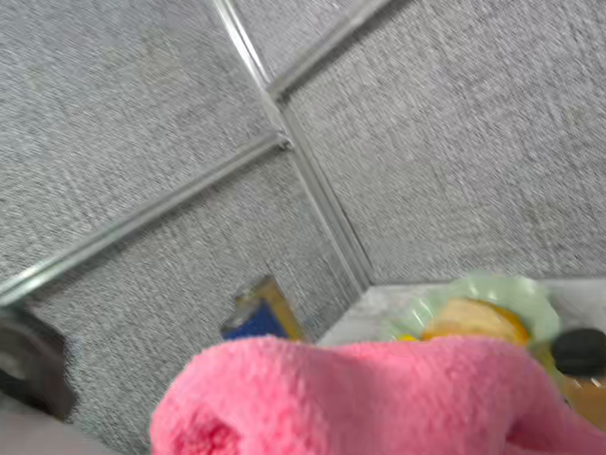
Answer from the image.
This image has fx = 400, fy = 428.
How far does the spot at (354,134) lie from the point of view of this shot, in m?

Close to 0.814 m.

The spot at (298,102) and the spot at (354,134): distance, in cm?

I'd say 15.7 cm.

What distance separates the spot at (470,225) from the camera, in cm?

I'd say 72.2 cm.

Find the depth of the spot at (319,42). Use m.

I'd estimate 0.718 m.

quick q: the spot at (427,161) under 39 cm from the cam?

no

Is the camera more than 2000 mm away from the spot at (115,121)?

no

